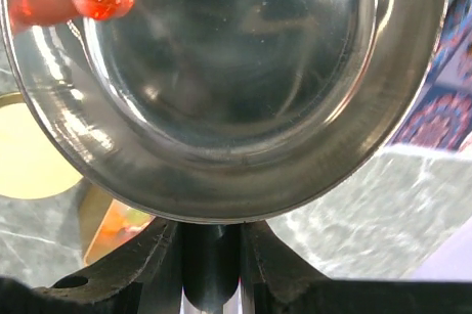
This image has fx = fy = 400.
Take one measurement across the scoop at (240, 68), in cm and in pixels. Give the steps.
Real size ≈ 11.4 cm
Edges: (12, 68), (426, 68)
Apparent size = 426 - 12 = 414 px
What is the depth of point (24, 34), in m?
0.111
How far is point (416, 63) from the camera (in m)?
0.111
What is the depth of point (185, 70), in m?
0.128
